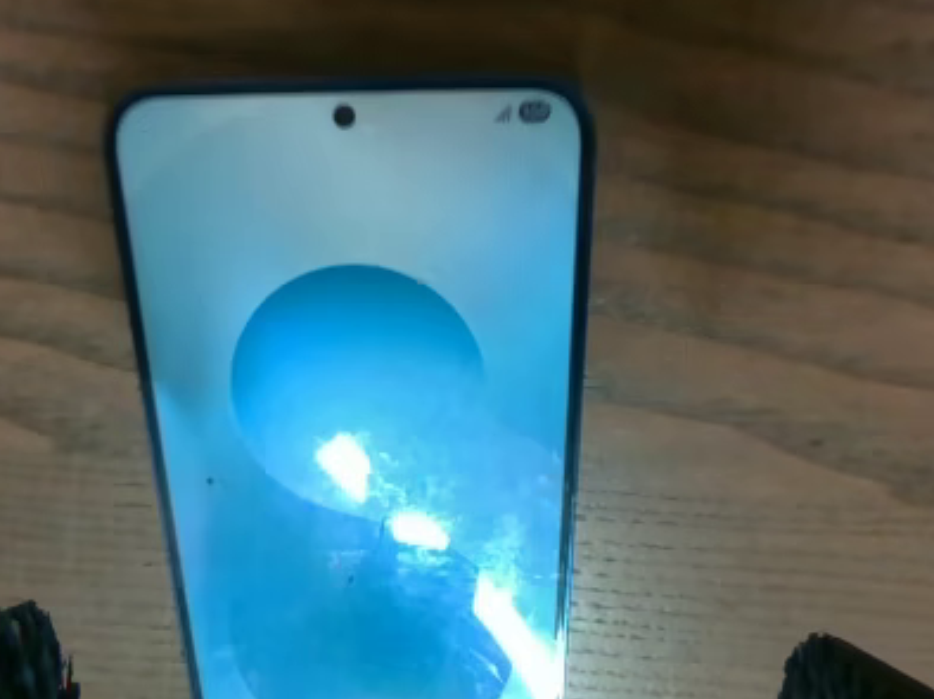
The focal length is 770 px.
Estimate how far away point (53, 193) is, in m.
0.129
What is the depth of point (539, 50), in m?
0.120
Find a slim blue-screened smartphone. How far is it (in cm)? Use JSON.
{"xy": [356, 216], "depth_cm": 12.1}
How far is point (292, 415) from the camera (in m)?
0.133
